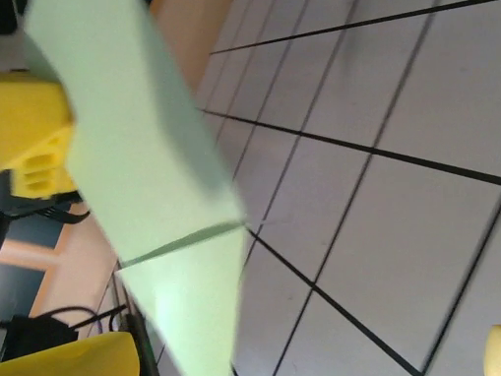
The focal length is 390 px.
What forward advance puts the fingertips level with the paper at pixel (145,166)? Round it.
2 inches or so.

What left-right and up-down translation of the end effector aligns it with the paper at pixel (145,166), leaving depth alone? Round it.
Translate 2 inches to the left and 1 inch up.

